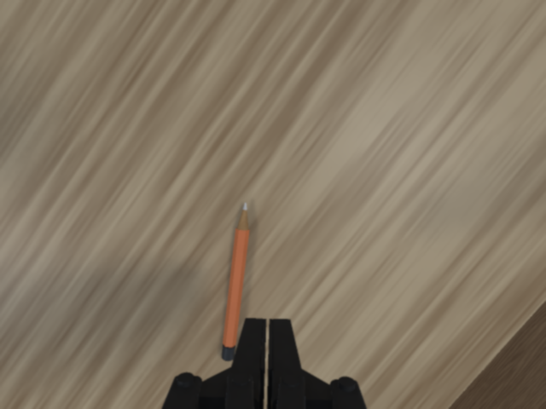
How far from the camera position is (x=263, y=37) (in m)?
0.216

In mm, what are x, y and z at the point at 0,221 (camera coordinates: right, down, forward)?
(-164, 11, 229)

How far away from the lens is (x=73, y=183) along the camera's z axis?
8.90 inches

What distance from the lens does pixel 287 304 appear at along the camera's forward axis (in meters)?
0.242

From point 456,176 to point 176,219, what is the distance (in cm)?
17.3

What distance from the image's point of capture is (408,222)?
0.236m

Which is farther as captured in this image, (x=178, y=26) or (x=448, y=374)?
(x=448, y=374)

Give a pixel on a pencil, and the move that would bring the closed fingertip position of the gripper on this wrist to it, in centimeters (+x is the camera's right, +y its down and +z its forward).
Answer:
(235, 287), offset (-2.0, -0.4, 8.5)

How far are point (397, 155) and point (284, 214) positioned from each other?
0.252ft

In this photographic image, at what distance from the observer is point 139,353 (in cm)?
24.5

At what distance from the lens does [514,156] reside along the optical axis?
23.1cm

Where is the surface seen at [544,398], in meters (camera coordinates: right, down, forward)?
(0.890, 0.636, 1.243)

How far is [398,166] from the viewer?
0.754 feet

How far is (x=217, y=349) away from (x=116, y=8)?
0.213m

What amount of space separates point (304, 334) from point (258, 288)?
43 mm

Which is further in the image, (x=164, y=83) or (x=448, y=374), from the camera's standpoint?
(x=448, y=374)

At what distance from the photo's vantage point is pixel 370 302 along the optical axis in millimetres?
244
